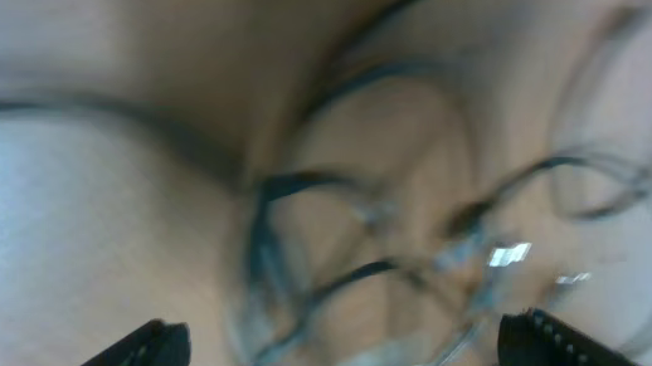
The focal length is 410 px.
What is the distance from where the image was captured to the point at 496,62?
0.176 meters

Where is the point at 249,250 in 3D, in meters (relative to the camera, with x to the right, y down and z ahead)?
(-0.029, 0.026, 0.155)

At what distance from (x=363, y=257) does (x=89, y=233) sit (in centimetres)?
10.9

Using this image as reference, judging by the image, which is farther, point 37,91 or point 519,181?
point 519,181

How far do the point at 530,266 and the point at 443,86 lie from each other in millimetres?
162

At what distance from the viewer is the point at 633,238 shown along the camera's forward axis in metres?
0.333

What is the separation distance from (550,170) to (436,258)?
0.087 m

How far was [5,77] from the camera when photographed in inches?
3.93

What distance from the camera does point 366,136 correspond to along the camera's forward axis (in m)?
0.159

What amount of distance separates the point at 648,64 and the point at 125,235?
0.947 ft

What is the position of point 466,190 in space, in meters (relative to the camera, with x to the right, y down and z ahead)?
(0.070, 0.004, 0.201)

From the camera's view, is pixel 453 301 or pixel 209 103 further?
pixel 453 301

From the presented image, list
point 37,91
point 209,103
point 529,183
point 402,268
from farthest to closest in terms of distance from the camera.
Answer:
point 529,183 → point 402,268 → point 209,103 → point 37,91

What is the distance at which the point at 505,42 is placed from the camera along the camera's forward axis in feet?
0.568

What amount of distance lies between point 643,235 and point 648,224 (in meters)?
0.011

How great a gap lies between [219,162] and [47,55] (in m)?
0.053

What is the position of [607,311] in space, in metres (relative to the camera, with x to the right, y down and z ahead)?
(0.267, 0.122, 0.377)

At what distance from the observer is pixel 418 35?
15.1cm

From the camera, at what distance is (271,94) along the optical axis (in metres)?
0.134

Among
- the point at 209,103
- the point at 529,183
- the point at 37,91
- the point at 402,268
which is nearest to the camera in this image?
the point at 37,91

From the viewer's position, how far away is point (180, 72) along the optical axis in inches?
4.65

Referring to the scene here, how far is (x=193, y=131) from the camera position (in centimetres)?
12.7

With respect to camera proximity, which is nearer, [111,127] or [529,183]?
[111,127]
